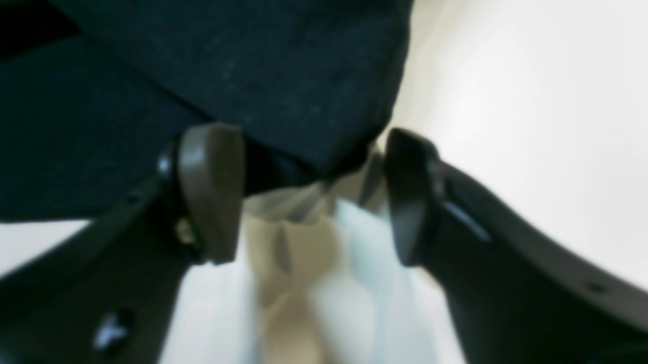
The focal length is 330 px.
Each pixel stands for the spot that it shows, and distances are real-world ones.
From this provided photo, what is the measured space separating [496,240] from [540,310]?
0.014m

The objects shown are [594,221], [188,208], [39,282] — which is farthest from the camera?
[594,221]

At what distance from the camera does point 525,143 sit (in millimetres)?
119

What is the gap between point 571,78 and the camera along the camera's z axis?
0.402 feet

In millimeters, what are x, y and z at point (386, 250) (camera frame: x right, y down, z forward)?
(23, 25, 122)

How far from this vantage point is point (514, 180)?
117 mm

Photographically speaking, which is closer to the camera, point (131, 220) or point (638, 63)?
point (131, 220)

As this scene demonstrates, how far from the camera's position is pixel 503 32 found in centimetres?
12.7

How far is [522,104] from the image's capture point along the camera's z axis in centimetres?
12.1

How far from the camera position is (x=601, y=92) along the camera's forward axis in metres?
0.121

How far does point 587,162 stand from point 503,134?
29 millimetres

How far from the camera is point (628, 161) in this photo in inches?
4.54

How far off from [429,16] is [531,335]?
0.117 metres

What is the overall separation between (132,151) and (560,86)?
167 millimetres

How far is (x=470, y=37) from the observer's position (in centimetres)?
12.8

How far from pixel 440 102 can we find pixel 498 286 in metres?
0.077

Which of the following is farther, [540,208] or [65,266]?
[540,208]

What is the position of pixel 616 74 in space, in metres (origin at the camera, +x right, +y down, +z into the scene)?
(0.108, -0.040, 0.122)

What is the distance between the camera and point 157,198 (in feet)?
0.252

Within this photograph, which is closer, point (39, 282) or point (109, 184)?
point (39, 282)

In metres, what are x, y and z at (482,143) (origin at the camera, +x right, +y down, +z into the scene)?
(0.057, -0.014, 0.120)

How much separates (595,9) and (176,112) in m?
0.171

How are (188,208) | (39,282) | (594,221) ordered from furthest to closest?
(594,221) → (188,208) → (39,282)
